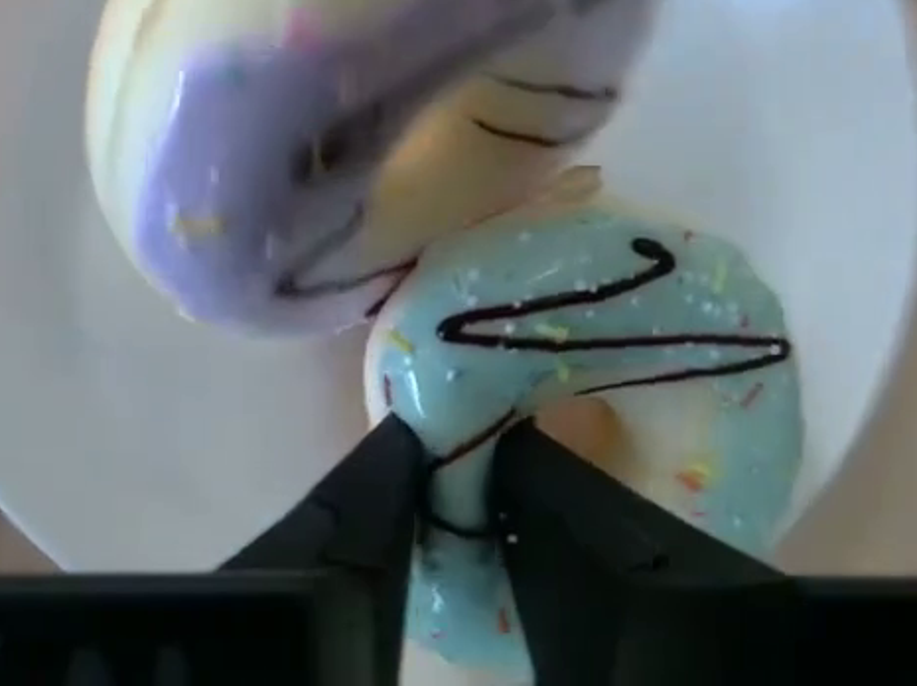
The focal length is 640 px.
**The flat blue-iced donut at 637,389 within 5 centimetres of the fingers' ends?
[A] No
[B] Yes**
B

